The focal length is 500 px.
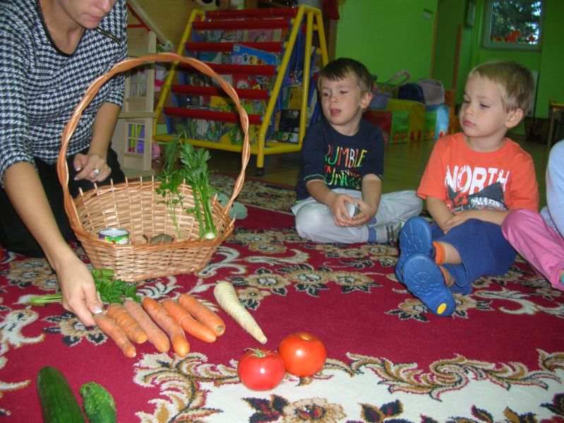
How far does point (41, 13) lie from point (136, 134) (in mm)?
1446

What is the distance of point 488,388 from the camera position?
778 mm

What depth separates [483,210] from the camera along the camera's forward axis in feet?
4.11

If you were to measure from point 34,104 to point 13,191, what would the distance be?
1.40 ft

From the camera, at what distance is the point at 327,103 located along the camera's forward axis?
1.56 metres

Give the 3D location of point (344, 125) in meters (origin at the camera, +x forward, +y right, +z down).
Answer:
(1.61, 0.20, -0.28)

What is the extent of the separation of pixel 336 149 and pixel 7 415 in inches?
46.7

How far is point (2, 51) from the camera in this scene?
1.00m

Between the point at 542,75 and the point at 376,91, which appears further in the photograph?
the point at 542,75

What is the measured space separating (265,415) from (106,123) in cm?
97

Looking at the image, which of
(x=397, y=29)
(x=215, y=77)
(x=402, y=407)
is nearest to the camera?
(x=402, y=407)

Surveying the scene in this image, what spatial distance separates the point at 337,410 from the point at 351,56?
4.54m

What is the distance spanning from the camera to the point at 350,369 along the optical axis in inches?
31.9

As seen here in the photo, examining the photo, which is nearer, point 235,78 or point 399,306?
point 399,306

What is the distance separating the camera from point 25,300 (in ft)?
3.30

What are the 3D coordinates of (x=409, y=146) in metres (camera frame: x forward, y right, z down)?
(4.64, 1.18, -0.60)

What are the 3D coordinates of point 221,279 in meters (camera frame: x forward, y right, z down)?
(1.17, -0.14, 0.16)

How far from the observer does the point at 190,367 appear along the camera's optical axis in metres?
0.80

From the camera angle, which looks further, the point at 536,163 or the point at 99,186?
the point at 536,163

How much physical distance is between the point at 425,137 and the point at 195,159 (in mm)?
4807

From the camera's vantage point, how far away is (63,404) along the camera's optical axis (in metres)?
0.61

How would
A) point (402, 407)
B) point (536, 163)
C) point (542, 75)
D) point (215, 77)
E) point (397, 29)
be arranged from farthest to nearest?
point (542, 75)
point (397, 29)
point (536, 163)
point (215, 77)
point (402, 407)

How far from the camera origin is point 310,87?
3160 mm
